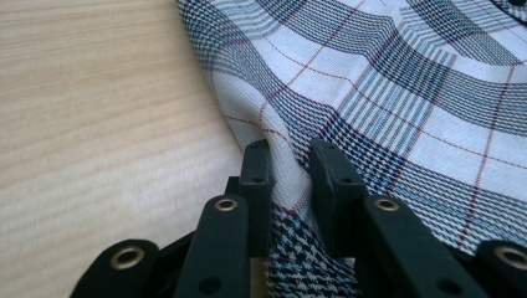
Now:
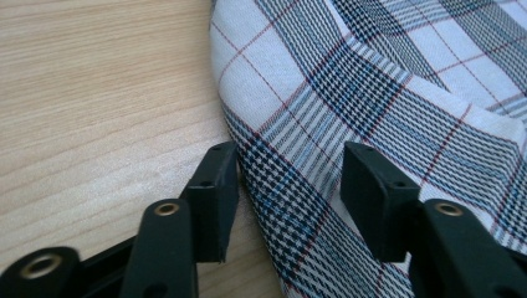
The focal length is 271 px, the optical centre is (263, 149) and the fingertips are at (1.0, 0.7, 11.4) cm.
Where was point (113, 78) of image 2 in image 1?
[93, 76]
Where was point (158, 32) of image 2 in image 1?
[139, 36]
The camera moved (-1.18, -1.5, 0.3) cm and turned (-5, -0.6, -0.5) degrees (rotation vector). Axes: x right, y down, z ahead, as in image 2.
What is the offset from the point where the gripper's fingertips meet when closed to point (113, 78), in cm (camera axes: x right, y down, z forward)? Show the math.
In image 1: (93, 76)
Lens distortion: small
Without the rotation = (93, 76) rotated by (5, 0.6, 0.5) degrees = (93, 49)
Shift in y = 49 − 78 = -29 px
Pixels from centre = 49 − 149 = -100 px
Depth = (focal length × move down − pixels from centre × move ahead) ÷ shift = (271 × (-1.5) − (-100) × 0.3) ÷ (-29) = (-406.5 − (-30)) ÷ (-29) = -376.5 ÷ (-29) = 13.0 cm
Right of the camera = (x − centre x) × depth ÷ focal length = (113 − 263) × 13.0 ÷ 271 = -7.2 cm
Down from the camera = (y − centre y) × depth ÷ focal length = (78 − 149) × 13.0 ÷ 271 = -3.4 cm
From the fingertips = (right, down, depth) − fingertips = (-7.2, -3.4, 13.0) − (1.0, 0.7, 11.4) = (-8.2, -4.1, 1.6) cm
Would closing now pinch that exact spot? no
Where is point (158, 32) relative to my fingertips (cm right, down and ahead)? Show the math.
In image 1: (139, 36)
Lens distortion: small
Without the rotation = (139, 36) rotated by (5, 0.6, 0.5) degrees = (138, 7)
Shift in y = 7 − 32 = -25 px
Pixels from centre = 7 − 149 = -142 px
Depth = (focal length × move down − pixels from centre × move ahead) ÷ shift = (271 × (-1.5) − (-142) × 0.3) ÷ (-25) = (-406.5 − (-42.6)) ÷ (-25) = -363.9 ÷ (-25) = 14.6 cm
Right of the camera = (x − centre x) × depth ÷ focal length = (158 − 263) × 14.6 ÷ 271 = -5.7 cm
Down from the camera = (y − centre y) × depth ÷ focal length = (32 − 149) × 14.6 ÷ 271 = -6.3 cm
From the fingertips = (right, down, depth) − fingertips = (-5.7, -6.3, 14.6) − (1.0, 0.7, 11.4) = (-6.7, -7.0, 3.2) cm
Would closing now pinch that exact spot? no
